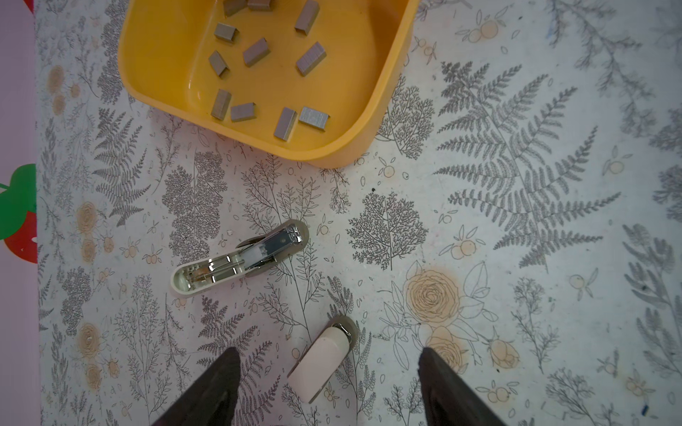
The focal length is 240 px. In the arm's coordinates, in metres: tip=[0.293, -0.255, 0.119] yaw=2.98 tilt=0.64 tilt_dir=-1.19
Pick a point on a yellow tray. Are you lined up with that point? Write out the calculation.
Yellow tray: at (363, 30)
Where the gripper would land, going straight down: (376, 298)
Gap right in the image ≈ -0.006 m
Gap up in the image ≈ 0.217 m
Image right, in the arm's axes = (cos(yaw), sin(yaw)) = (cos(2.98), sin(2.98)) = (-0.987, 0.161)
Image up, in the arm's axes = (-sin(yaw), cos(yaw)) = (-0.161, -0.987)
Move = gap right × image right + gap up × image up = -0.006 × (-0.987, 0.161) + 0.217 × (-0.161, -0.987) = (-0.029, -0.215) m
New position = tip + move = (0.293, -0.255) + (-0.029, -0.215) = (0.264, -0.470) m
Distance to move = √((-0.029)² + (-0.215)²) = 0.217 m
Lined up (within 0.02 m)? 0.217 ≥ 0.02, so no
